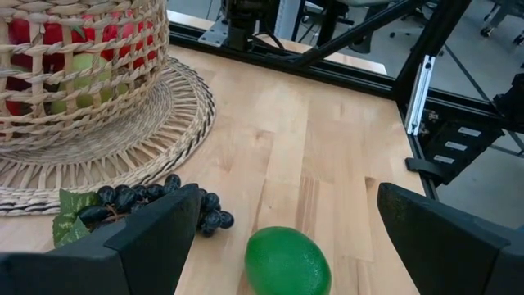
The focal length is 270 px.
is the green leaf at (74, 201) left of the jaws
Yes
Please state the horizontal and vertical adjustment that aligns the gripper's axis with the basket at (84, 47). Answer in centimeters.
To line the gripper up with the basket at (84, 47) in its own frame, it should move 16.8 cm to the left and 6.1 cm up.
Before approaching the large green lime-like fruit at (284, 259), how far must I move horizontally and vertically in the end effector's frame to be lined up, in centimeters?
Move 0.6 cm to the right and 10.3 cm down.
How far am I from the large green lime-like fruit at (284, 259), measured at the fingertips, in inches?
Something like 5.1 in.
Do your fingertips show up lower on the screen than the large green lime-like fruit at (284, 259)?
No.
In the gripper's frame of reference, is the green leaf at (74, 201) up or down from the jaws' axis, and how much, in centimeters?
For the arm to point straight at the green leaf at (74, 201), its up/down shift in the gripper's frame is 6.6 cm down.
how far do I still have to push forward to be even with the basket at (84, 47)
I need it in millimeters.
That'd be 150 mm.
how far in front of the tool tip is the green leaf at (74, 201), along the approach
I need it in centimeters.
Roughly 10.6 cm.
